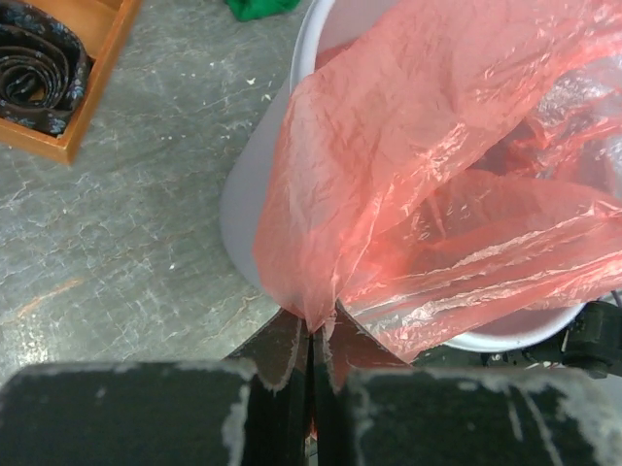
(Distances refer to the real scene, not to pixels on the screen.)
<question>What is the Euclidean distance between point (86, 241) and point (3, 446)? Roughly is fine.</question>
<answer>around 40 cm</answer>
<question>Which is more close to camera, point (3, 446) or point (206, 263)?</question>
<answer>point (3, 446)</answer>
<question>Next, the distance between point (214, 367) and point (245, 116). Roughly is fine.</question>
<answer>around 46 cm</answer>
